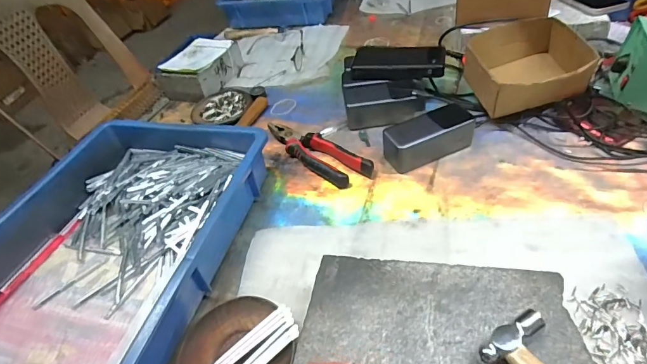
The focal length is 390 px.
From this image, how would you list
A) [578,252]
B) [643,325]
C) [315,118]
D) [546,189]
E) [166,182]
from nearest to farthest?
[643,325]
[578,252]
[546,189]
[166,182]
[315,118]

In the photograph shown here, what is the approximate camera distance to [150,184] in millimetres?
564

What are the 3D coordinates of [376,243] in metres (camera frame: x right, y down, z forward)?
(0.066, 0.074, 0.477)

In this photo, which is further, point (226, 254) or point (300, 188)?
point (300, 188)

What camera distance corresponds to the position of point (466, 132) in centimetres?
54.5

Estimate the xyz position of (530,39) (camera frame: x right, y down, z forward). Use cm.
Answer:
(33.8, -23.4, 60.6)

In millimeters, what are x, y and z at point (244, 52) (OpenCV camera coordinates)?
(-178, -296, 881)

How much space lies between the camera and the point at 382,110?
631mm

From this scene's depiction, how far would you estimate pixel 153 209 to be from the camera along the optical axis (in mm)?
539

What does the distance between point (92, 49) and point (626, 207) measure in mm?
2560

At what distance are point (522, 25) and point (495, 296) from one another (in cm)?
46.4

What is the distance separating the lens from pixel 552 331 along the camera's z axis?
322 mm

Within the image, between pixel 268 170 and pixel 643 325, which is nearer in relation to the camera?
pixel 643 325

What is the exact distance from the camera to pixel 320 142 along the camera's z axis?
61.1 centimetres

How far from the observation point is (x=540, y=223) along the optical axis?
1.496 feet

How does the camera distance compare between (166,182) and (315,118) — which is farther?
(315,118)

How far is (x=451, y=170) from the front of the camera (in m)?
0.545

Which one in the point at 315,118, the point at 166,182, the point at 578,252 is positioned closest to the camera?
the point at 578,252

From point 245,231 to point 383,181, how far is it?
20.0cm

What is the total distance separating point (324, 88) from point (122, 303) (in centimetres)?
48.7

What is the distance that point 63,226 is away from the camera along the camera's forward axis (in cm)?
57.5

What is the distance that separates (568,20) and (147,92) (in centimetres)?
102.7

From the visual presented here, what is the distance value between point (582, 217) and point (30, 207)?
69.3 centimetres
